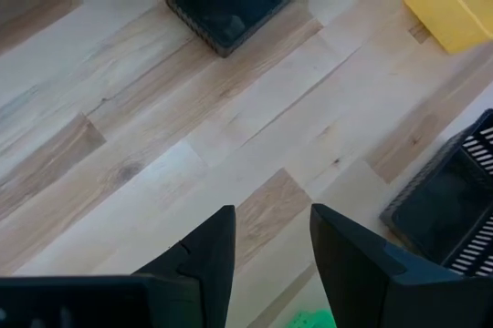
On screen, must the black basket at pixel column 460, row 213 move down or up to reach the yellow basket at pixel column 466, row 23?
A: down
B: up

B

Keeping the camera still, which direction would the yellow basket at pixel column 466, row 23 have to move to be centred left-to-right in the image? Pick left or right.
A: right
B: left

B

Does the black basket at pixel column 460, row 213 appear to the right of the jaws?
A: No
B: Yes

B

